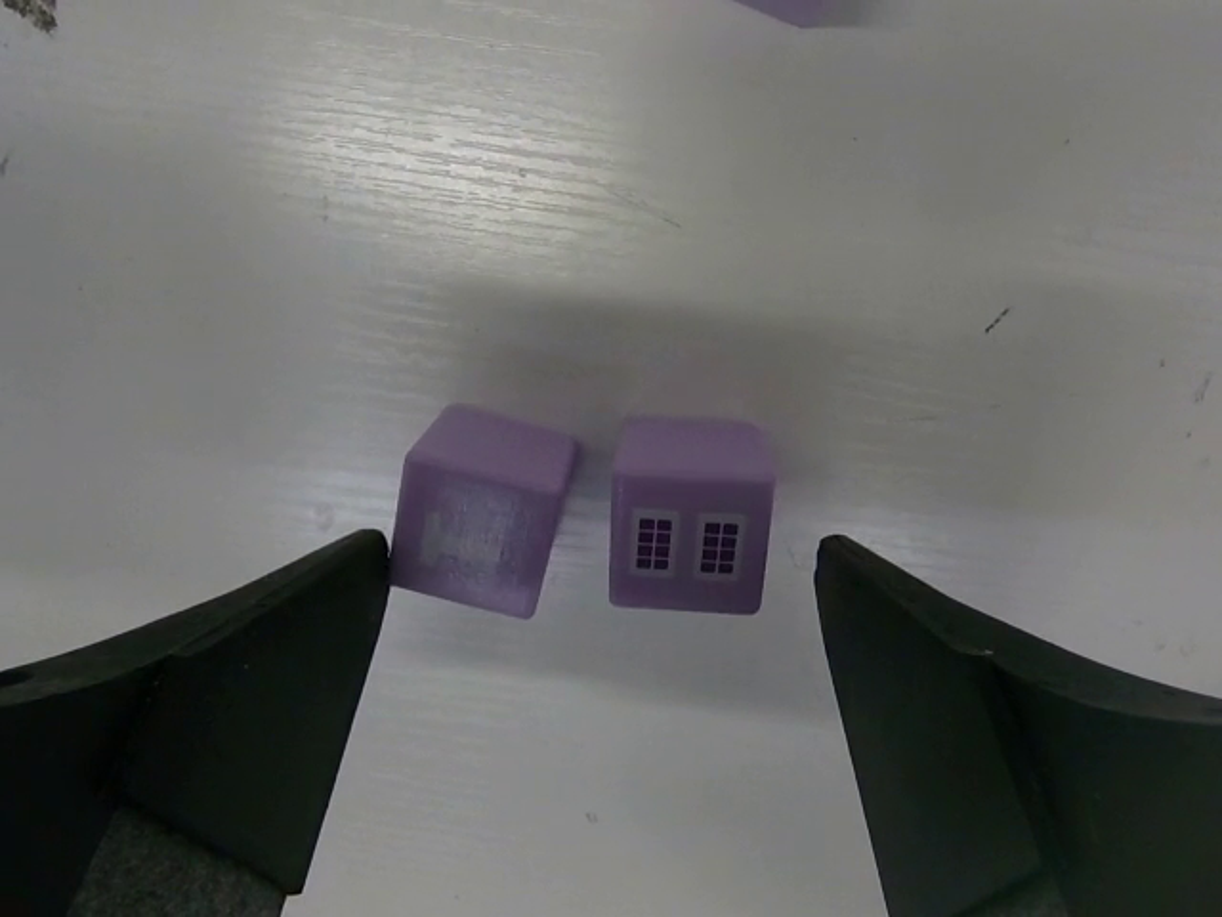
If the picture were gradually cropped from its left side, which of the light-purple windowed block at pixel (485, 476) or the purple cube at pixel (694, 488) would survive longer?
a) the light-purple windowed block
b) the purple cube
b
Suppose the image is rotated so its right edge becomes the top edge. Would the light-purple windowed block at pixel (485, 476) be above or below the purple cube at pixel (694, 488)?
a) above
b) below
b
